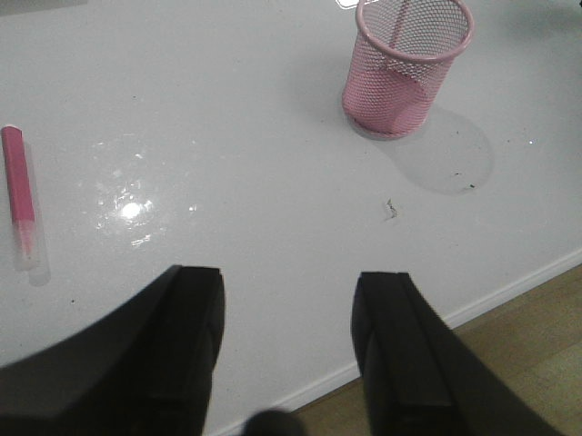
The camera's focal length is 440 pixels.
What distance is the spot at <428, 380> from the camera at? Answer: ~7.8 cm.
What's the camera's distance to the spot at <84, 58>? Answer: ~43.5 cm.
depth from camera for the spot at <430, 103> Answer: ~38.9 cm.
